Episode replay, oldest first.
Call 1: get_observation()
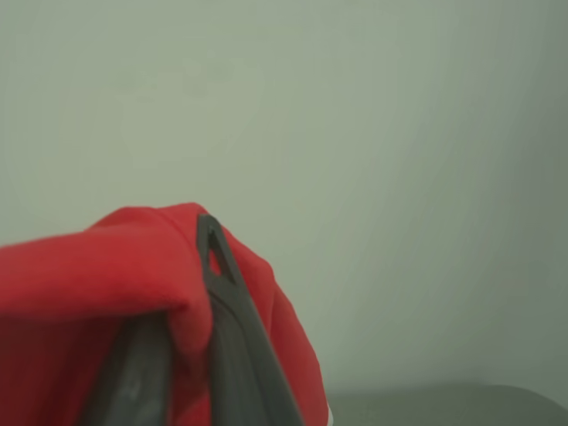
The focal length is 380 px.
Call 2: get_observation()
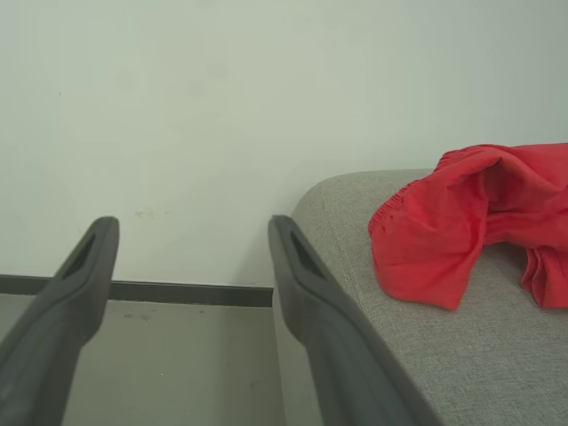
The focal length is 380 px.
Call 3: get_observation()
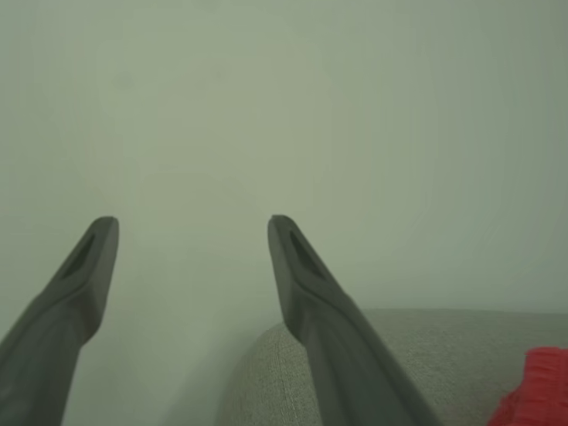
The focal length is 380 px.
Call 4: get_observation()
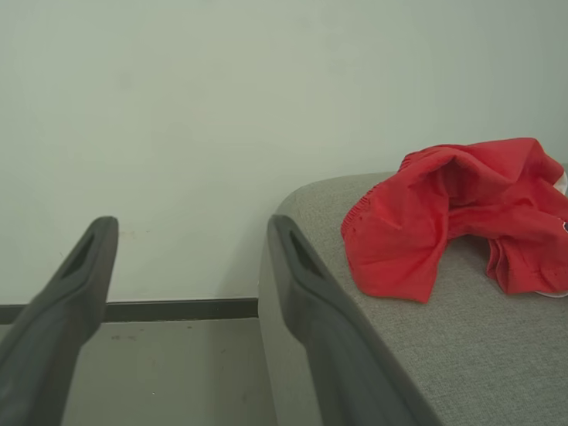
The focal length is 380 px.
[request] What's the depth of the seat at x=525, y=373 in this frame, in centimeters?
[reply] 27.2 cm.
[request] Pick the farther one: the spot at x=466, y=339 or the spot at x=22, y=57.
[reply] The spot at x=22, y=57.
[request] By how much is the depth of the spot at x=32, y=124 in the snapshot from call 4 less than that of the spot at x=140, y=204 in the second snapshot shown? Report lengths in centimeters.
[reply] 10.5 cm.
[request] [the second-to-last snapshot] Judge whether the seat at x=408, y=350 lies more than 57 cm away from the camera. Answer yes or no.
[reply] No.
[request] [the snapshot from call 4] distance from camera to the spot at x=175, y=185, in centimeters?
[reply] 59.5 cm.
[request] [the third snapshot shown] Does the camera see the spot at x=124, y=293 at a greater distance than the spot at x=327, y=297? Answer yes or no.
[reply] Yes.
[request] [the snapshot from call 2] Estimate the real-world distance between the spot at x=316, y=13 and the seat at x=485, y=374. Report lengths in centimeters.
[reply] 43.3 cm.
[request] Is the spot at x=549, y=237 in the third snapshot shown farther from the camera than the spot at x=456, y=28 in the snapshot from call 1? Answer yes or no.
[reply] No.
